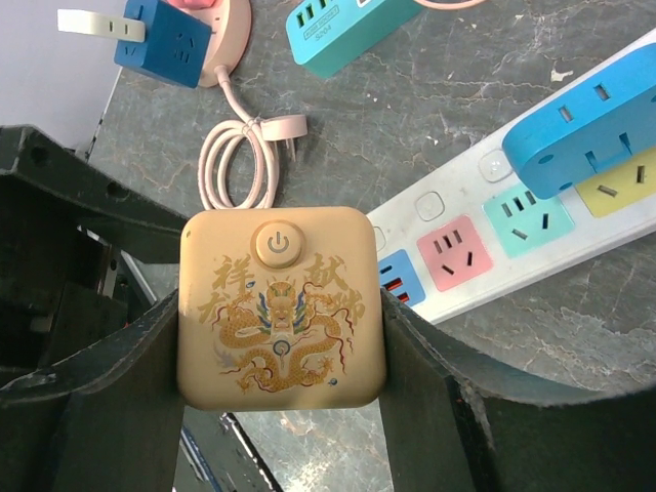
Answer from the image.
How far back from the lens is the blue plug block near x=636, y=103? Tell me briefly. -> Maybe 155mm.
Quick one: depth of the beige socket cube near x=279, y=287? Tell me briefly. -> Looks like 120mm.
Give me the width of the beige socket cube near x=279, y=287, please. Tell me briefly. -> 54mm or so.
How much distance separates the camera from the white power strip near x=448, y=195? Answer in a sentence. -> The camera is 252mm from the white power strip near x=448, y=195.
